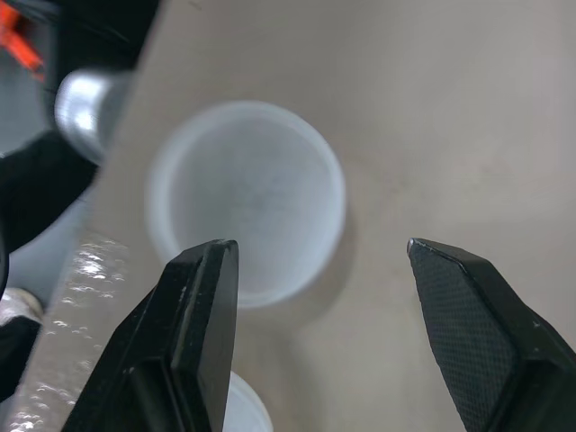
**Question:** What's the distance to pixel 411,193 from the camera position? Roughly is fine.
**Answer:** approx. 0.11 meters

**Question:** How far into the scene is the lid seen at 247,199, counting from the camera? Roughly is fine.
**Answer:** approx. 0.12 meters

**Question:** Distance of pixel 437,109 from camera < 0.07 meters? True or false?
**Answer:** false

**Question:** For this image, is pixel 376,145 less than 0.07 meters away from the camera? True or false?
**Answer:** false

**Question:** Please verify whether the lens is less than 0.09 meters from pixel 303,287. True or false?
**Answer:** false

